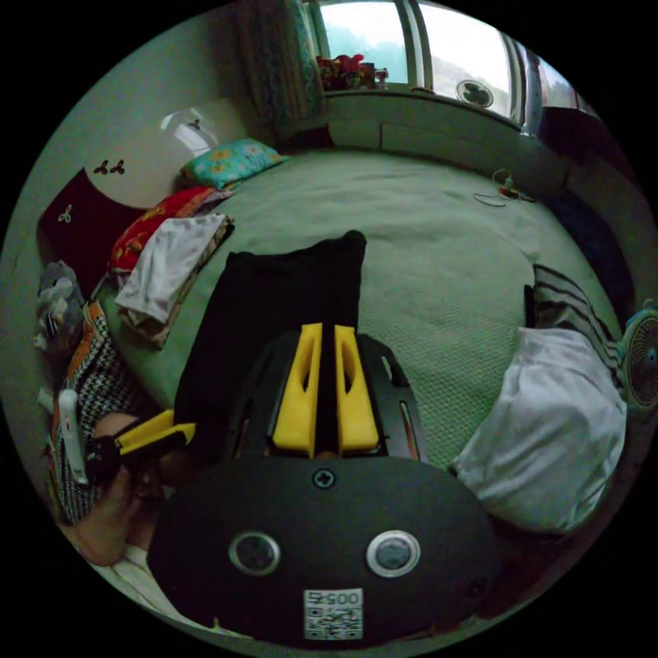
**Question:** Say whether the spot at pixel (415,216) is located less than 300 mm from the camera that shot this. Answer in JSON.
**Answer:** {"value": false}

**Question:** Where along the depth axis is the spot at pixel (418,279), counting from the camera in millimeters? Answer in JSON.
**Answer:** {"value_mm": 332}

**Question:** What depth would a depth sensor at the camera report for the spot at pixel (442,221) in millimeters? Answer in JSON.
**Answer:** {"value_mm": 427}

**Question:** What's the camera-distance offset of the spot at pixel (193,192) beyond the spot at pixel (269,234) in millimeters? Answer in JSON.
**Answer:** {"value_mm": 182}

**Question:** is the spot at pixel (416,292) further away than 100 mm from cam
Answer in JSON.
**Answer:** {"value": true}

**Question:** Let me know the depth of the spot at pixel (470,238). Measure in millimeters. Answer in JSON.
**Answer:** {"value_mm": 385}

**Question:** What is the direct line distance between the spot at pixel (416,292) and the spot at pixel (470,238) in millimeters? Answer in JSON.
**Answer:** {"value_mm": 279}

